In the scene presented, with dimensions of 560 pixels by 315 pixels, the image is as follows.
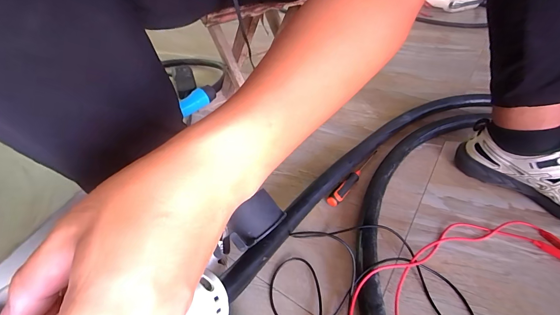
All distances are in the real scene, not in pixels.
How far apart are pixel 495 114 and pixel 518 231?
202mm

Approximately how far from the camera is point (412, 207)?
0.475 meters

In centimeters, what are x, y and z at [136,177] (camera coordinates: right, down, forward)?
(-6.7, 0.9, 13.6)

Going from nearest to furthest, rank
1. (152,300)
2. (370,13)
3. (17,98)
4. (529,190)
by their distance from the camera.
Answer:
(152,300) → (17,98) → (370,13) → (529,190)

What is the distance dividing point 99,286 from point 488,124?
1.903 ft

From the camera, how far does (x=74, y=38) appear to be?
176 mm

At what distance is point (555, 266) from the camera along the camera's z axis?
38.3 cm

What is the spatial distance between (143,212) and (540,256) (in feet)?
1.782

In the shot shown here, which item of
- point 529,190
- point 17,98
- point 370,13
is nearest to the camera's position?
point 17,98

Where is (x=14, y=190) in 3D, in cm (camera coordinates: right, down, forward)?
(-29.6, 3.8, 33.1)

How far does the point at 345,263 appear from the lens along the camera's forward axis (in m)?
0.408

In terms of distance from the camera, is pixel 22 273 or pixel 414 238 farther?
pixel 414 238

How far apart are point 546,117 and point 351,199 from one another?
32.6cm

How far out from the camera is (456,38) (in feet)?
3.572

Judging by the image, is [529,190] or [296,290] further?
[529,190]

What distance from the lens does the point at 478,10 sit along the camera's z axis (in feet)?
4.600

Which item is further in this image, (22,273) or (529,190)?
(529,190)

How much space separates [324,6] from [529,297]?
1.506ft

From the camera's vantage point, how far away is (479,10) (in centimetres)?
140.1

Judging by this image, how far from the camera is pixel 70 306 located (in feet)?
0.359

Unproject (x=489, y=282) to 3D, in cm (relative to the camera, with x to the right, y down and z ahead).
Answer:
(29.3, 17.5, 36.8)

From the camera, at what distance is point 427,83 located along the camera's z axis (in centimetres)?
86.9

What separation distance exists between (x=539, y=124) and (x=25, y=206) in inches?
27.11
